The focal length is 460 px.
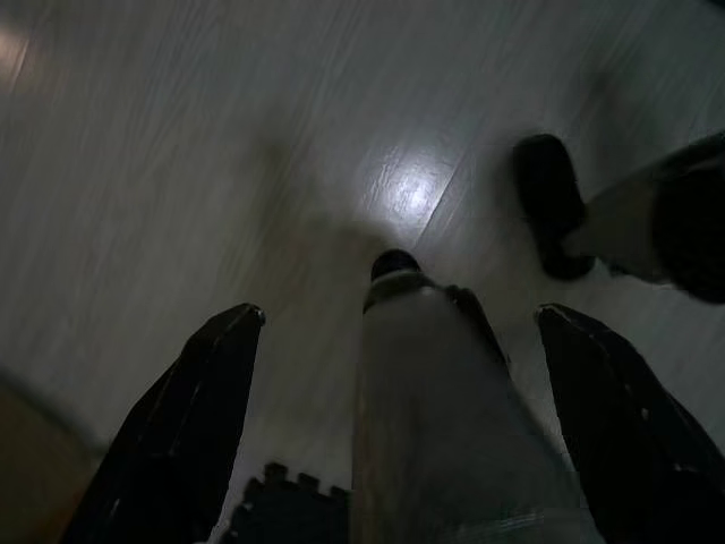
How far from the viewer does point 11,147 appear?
0.599m

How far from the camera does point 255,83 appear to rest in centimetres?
57.6

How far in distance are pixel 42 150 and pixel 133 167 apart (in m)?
0.118

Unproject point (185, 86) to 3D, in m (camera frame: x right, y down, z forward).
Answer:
(-0.232, -0.235, 0.587)

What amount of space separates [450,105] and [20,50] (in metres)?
0.541

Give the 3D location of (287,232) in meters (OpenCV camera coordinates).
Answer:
(-0.104, -0.050, 0.608)

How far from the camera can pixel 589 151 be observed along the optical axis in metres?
0.571

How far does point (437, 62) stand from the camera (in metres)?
0.560

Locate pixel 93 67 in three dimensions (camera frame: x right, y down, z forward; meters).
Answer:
(-0.350, -0.261, 0.588)

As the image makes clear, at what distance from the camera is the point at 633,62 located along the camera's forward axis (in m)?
0.555

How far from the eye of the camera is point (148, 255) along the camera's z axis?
62.6 centimetres

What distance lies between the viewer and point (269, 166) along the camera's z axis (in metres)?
0.595

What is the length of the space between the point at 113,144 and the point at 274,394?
40.3cm

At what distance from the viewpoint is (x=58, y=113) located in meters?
0.596

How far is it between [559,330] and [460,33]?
1.803 feet

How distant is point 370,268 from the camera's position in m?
0.615

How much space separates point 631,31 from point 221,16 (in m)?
0.496

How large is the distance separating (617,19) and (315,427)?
0.657m
